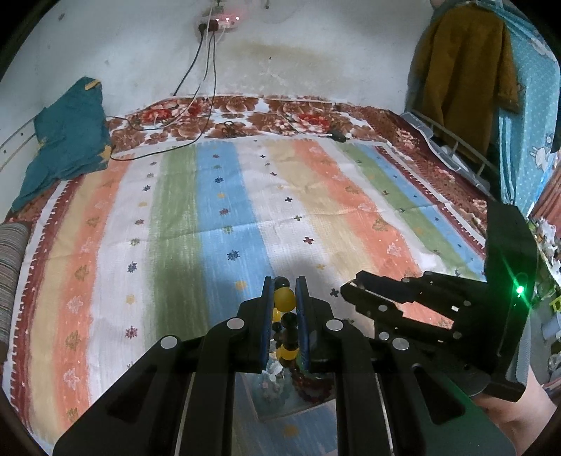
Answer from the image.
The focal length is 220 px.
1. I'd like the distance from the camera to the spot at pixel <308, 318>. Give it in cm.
8.3 cm.
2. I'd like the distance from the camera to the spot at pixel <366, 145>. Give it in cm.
83.1 cm.
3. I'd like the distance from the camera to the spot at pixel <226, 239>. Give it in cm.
38.5 cm.
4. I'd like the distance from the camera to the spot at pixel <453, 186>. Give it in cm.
73.0 cm.
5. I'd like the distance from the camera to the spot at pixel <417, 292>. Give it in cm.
15.1 cm.
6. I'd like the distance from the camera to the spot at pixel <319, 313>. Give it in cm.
8.7 cm.
